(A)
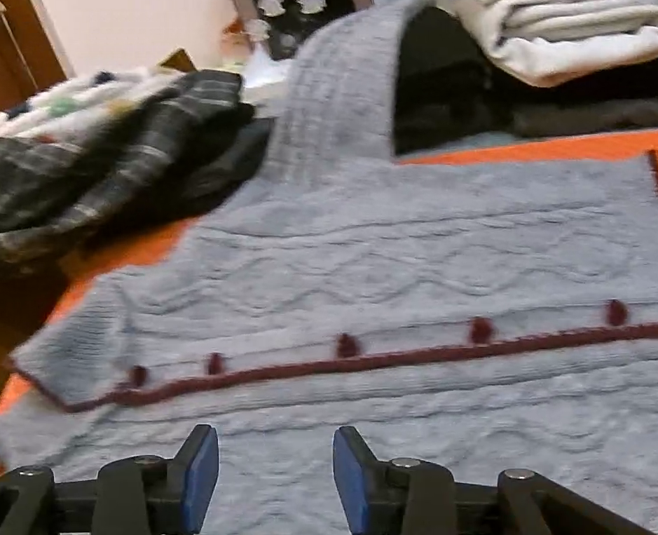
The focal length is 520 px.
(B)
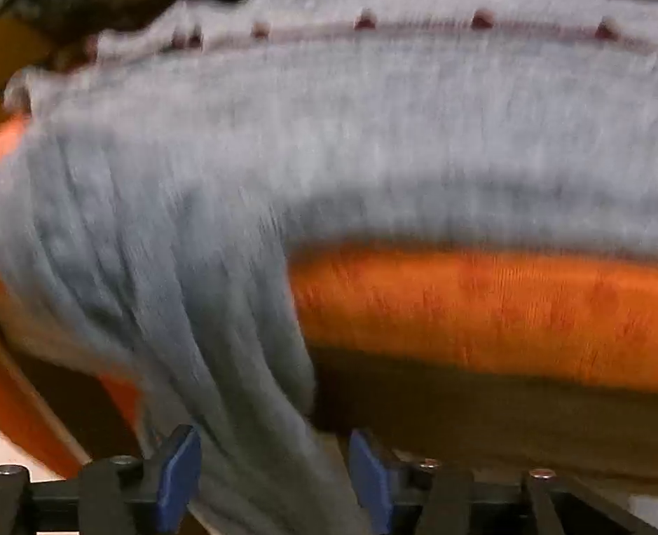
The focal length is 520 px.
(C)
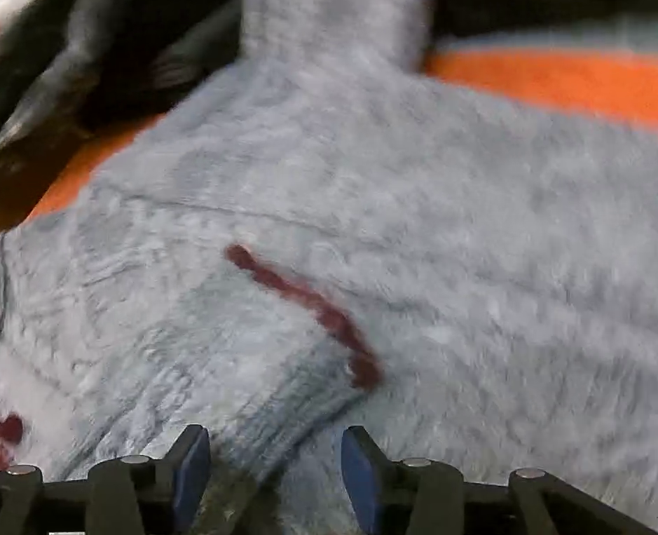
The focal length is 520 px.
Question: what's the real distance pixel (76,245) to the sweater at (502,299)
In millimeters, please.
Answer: Around 271 mm

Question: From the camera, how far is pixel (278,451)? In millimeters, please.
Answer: Around 137 mm

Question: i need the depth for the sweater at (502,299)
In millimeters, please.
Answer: Around 173 mm

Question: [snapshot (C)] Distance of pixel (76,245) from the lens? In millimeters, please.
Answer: Around 319 mm

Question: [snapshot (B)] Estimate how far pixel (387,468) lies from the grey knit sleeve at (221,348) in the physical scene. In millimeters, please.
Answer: Around 116 mm

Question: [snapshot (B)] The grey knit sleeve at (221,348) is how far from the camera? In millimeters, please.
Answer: Around 200 mm

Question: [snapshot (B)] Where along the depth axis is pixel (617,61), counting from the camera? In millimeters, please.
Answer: Around 297 mm

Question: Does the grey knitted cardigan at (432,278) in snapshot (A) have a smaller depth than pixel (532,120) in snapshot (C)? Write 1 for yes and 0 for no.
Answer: 0

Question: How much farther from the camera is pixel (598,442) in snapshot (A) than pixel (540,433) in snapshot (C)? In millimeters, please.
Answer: 118 mm

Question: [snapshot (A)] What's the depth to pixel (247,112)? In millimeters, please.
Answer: Around 696 mm

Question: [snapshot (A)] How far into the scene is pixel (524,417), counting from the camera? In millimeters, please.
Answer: Around 288 mm

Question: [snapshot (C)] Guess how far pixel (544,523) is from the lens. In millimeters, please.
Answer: Around 67 mm

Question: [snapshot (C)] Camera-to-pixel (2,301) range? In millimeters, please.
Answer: Around 328 mm

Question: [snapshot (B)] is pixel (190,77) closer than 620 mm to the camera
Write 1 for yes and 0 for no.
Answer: 1

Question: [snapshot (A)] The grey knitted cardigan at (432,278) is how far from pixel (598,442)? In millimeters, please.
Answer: Around 192 mm

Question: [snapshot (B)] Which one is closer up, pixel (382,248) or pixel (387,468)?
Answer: Pixel (387,468)

